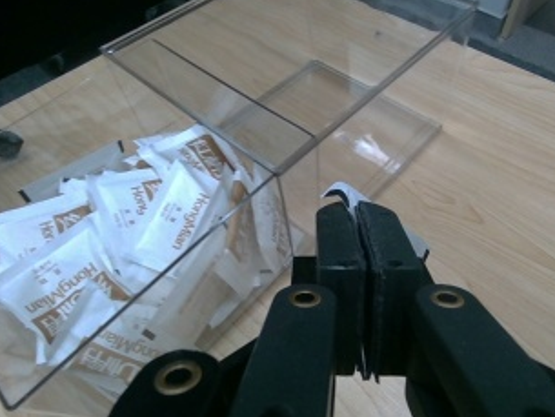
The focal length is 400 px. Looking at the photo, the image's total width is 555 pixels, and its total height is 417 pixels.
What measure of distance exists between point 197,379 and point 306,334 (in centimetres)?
1.7

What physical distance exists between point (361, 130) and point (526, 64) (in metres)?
1.310

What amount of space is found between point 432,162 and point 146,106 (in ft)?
0.715

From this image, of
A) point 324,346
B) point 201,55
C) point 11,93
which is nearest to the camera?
point 324,346

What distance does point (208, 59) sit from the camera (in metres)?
0.310

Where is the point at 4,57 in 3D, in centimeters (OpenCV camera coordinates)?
(-75.1, -42.0, 117.9)

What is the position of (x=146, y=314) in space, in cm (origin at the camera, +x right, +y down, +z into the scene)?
(-5.9, 4.8, 18.7)

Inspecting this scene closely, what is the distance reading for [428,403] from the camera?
66 millimetres

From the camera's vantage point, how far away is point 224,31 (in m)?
0.305

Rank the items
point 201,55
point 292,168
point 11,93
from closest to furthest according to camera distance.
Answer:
1. point 292,168
2. point 201,55
3. point 11,93

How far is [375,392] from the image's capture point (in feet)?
0.732

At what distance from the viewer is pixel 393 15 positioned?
0.970 feet

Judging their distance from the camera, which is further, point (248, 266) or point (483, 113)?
point (483, 113)

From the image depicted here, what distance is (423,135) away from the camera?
0.303m

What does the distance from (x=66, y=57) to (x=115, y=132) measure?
1.224 meters

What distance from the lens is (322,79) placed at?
38.2cm

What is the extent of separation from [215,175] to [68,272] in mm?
96

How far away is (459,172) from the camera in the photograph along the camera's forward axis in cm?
30.1

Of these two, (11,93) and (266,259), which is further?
(11,93)

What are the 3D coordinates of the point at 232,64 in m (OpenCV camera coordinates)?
(-0.036, -0.118, 0.330)

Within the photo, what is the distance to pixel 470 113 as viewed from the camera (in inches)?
13.19

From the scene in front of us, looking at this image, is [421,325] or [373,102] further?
[373,102]

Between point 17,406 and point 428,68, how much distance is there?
25.7 centimetres
